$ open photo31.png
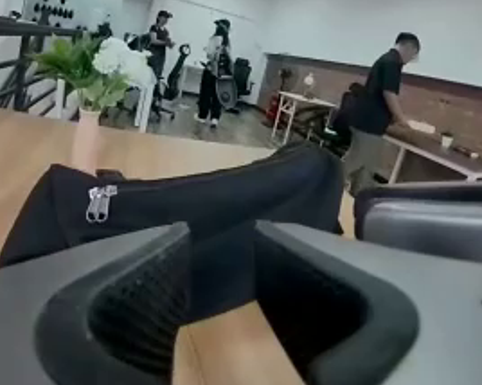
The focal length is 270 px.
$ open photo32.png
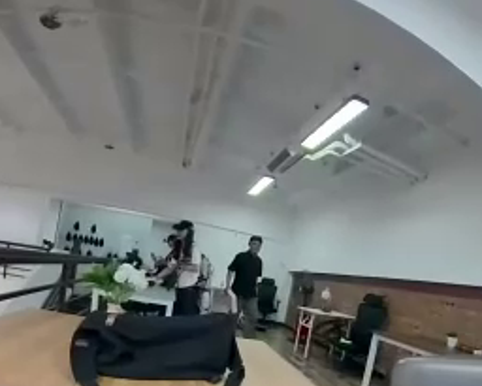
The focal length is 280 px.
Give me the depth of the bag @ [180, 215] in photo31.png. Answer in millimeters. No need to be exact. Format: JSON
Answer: {"estimate_mm": 283}
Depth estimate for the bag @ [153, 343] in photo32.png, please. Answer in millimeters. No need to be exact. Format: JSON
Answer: {"estimate_mm": 644}
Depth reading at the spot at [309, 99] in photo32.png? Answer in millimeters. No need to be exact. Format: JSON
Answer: {"estimate_mm": 3729}
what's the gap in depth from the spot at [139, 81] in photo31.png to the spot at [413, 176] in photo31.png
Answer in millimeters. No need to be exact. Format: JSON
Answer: {"estimate_mm": 2396}
